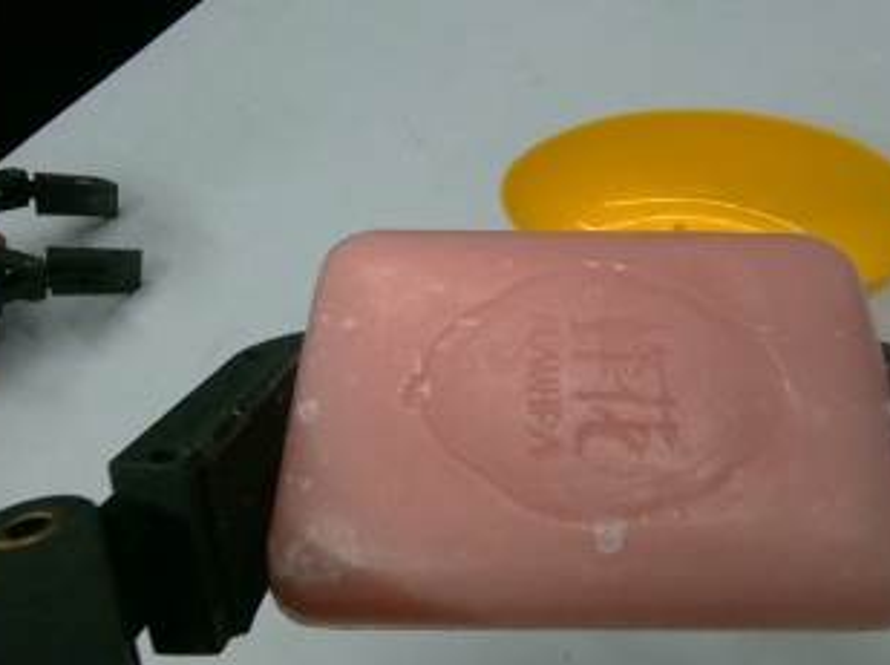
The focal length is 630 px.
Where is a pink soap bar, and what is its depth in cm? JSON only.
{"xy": [597, 444], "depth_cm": 7.5}
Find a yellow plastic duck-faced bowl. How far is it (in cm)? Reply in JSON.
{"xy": [701, 171], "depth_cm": 21.6}
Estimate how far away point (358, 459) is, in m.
0.07
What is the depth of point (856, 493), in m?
0.07
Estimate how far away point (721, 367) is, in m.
0.08
